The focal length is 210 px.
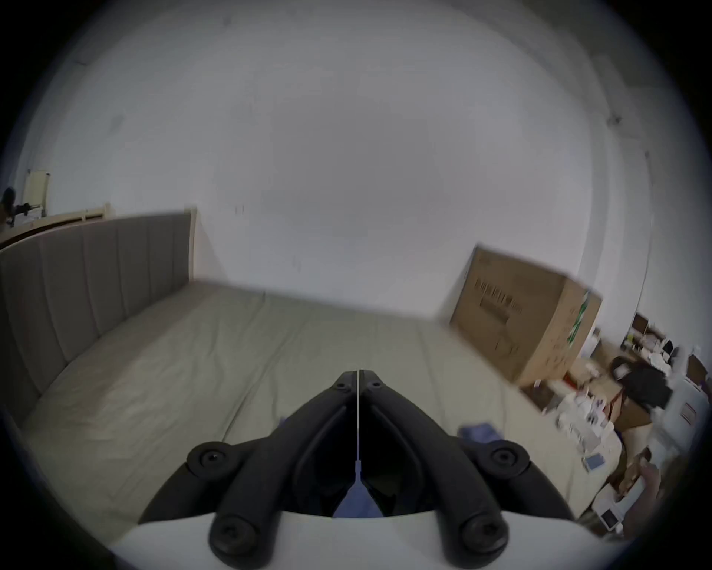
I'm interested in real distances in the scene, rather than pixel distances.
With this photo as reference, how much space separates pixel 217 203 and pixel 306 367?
2.898ft

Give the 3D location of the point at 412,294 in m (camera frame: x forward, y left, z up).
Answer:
(1.114, -0.305, -0.044)

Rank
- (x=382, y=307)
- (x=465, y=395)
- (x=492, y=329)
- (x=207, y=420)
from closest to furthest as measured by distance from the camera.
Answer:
(x=207, y=420), (x=465, y=395), (x=492, y=329), (x=382, y=307)

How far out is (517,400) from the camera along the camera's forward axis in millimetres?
549

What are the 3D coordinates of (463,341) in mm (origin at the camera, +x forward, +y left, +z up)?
(948, -535, -280)

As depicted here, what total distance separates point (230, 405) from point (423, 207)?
1079 mm

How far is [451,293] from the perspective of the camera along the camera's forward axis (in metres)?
1.15

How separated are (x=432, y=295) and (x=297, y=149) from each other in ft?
3.36

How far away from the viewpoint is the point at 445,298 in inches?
45.30

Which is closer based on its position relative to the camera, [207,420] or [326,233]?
[207,420]

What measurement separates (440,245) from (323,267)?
61.4cm

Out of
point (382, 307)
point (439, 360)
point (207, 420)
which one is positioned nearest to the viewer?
point (207, 420)

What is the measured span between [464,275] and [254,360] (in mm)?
1117

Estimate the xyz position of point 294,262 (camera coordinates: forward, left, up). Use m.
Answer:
(0.987, 0.296, 0.113)

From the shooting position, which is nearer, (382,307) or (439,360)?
(439,360)

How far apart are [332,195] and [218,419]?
0.93 metres

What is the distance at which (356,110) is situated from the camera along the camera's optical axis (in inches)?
30.85

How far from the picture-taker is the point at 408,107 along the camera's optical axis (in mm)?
793

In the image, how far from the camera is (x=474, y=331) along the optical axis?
96.5cm

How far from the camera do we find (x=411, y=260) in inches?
41.43

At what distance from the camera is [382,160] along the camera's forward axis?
87.9 centimetres

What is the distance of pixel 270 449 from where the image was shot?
0.05 m

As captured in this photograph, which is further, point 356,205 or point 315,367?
point 356,205
